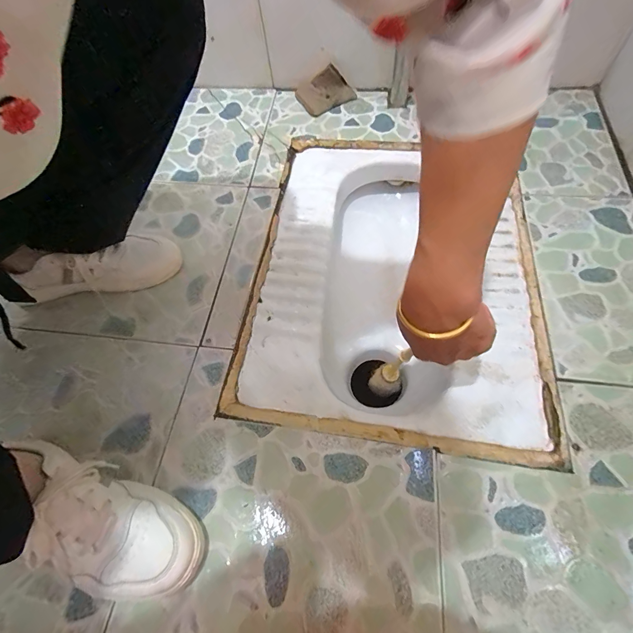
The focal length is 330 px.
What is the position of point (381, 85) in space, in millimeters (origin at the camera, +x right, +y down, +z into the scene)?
(129, -458, 662)

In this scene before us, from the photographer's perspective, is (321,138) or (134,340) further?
(321,138)

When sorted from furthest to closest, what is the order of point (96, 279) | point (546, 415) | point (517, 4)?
point (96, 279) > point (546, 415) > point (517, 4)

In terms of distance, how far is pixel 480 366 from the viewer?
0.42 meters

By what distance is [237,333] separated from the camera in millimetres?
452

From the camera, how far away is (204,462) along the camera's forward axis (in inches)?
14.61

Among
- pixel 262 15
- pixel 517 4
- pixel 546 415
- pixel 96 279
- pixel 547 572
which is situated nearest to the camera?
pixel 517 4

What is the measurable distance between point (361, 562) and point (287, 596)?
0.245 ft

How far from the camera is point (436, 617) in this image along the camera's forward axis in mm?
296

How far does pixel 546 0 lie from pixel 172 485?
0.47m

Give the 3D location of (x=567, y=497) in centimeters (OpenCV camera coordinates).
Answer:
(24.9, 17.9, 33.1)

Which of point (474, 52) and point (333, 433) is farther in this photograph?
point (333, 433)

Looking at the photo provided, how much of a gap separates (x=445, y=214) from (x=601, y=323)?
0.35 m

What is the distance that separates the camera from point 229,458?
371mm

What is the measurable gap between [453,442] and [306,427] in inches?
6.49

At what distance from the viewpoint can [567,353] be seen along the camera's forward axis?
15.99 inches

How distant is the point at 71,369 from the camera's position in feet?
1.41

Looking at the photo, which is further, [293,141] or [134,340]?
[293,141]

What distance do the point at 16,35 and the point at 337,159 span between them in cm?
54.9

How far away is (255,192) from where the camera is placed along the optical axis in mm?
574

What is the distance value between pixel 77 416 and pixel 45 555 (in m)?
0.16

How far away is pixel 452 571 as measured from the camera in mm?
311

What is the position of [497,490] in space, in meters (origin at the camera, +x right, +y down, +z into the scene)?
(0.184, 0.177, 0.341)
